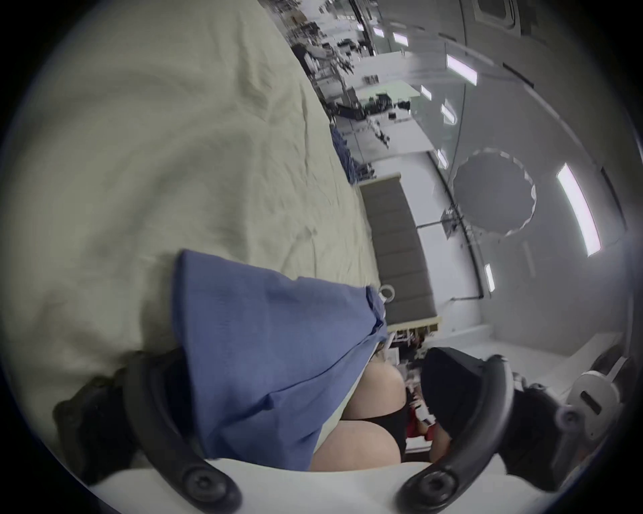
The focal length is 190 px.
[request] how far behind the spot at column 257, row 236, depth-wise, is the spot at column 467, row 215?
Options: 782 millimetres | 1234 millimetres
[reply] 1234 millimetres
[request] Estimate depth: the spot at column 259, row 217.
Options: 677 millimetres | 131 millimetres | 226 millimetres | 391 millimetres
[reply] 131 millimetres
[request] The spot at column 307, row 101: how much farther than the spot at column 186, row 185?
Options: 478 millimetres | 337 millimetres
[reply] 337 millimetres
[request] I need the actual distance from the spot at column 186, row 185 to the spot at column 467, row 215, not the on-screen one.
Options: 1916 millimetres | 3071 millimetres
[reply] 1916 millimetres
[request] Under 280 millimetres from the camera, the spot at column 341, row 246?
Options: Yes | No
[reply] No
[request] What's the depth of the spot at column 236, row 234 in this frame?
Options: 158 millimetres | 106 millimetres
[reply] 106 millimetres
